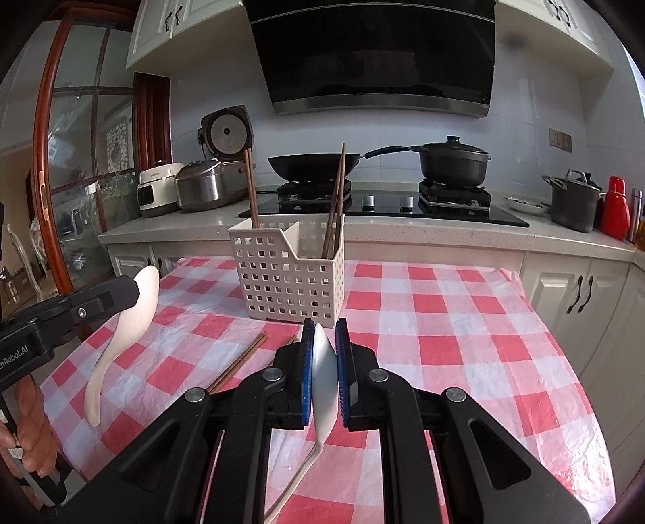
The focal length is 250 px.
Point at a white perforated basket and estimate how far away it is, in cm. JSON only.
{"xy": [285, 281], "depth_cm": 33.2}
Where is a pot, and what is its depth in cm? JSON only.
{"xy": [451, 162], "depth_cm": 59.7}
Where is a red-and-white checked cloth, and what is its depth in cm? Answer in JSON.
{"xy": [444, 326], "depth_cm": 32.8}
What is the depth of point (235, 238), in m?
0.323
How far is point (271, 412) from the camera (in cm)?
6.6
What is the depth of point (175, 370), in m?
0.267
